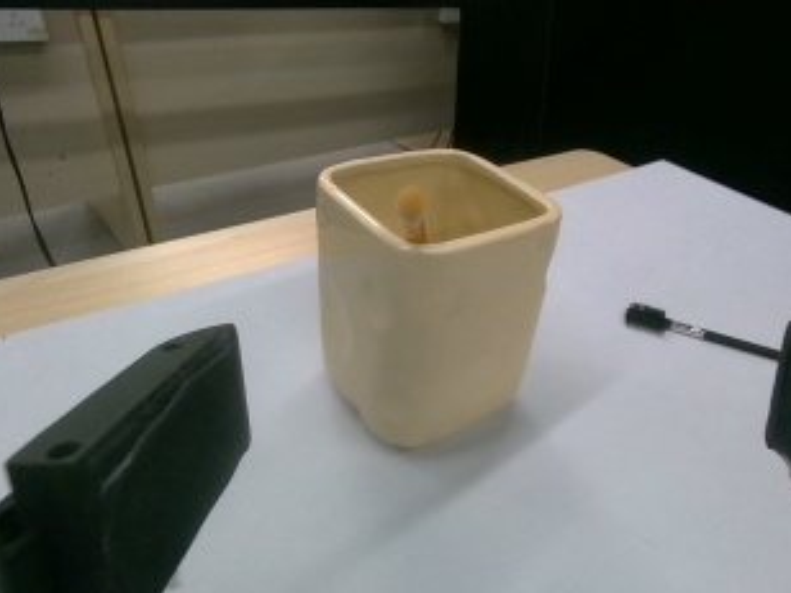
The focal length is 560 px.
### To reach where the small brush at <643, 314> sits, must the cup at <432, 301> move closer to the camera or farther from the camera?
farther

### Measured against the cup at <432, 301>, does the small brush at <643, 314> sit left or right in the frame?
right

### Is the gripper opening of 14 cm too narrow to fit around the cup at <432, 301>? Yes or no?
no

